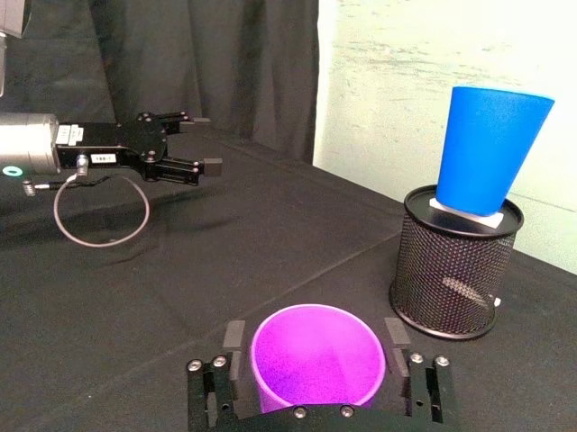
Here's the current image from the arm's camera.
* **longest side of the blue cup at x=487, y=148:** 82 millimetres
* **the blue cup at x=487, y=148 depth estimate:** 229 millimetres
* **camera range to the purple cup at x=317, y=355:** 171 millimetres
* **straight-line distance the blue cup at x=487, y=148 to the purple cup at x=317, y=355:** 170 millimetres
